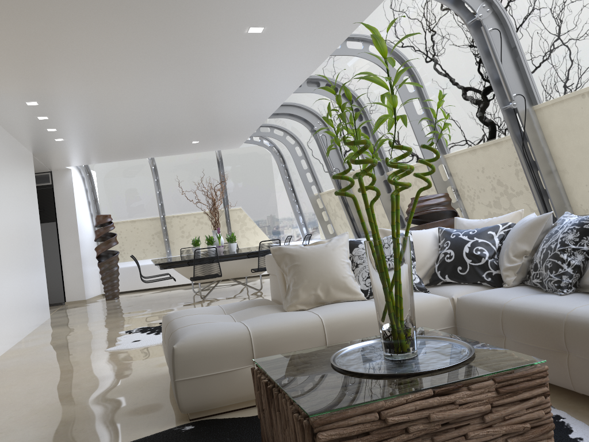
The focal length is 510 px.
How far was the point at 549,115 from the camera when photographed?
15.4ft

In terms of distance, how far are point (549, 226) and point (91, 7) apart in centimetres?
366

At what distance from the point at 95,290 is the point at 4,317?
5681mm

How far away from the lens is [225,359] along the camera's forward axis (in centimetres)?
294

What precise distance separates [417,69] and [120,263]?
8.75 m

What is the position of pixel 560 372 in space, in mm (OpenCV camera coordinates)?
(1342, 762, 2573)

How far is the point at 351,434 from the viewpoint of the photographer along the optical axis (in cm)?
169

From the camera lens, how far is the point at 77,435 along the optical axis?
293cm

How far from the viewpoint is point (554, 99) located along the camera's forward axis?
4.57 meters

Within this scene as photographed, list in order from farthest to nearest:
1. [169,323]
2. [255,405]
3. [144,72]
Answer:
[144,72] > [169,323] > [255,405]

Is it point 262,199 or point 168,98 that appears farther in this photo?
point 262,199

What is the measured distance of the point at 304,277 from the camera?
140 inches

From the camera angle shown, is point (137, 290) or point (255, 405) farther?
point (137, 290)

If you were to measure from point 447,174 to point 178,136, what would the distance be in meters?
4.79

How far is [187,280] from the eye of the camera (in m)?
12.1

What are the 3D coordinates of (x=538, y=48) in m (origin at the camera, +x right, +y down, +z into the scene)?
(2.20, -1.55, 4.60)

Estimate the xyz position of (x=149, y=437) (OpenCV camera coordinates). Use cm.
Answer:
(-78, 116, 274)

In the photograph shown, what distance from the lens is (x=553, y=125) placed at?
4.70m

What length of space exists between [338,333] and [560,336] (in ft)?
4.01

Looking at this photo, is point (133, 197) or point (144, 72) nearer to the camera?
point (144, 72)

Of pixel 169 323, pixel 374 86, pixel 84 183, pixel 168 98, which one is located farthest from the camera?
pixel 84 183

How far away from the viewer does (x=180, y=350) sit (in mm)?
2886

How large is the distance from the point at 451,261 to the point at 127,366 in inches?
115
